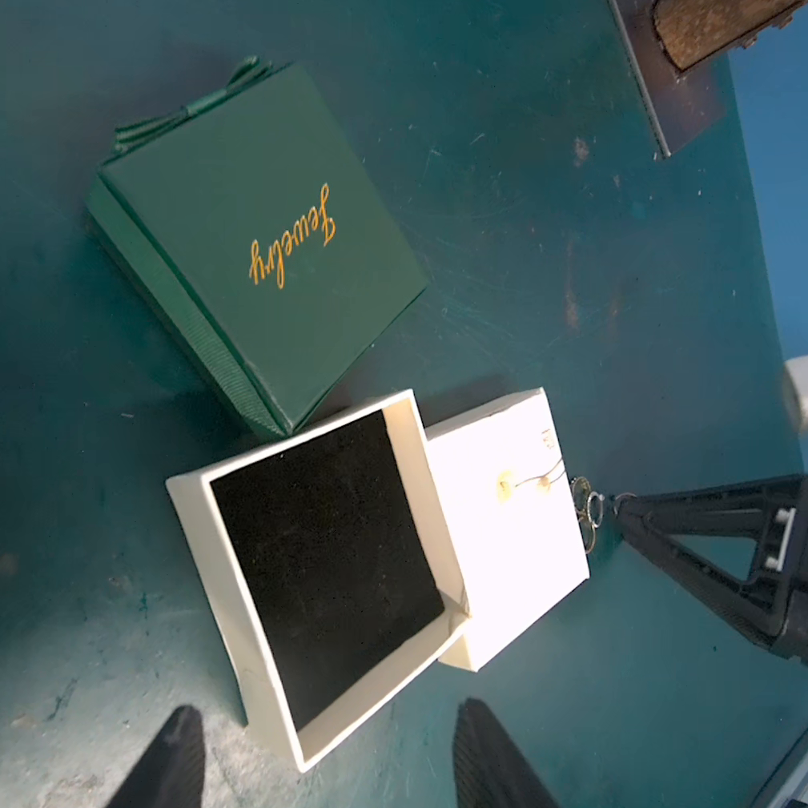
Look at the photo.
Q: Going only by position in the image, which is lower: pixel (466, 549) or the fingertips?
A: the fingertips
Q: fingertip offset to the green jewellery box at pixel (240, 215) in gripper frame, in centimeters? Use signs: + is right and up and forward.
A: (-2.6, 6.1, 9.9)
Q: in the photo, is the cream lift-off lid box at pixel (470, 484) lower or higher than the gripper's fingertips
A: higher
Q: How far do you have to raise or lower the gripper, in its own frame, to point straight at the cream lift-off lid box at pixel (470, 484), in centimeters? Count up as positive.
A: -3.6
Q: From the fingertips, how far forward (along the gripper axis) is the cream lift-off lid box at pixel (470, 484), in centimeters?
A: 11.0
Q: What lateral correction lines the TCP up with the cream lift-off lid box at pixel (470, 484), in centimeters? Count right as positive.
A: 5.4
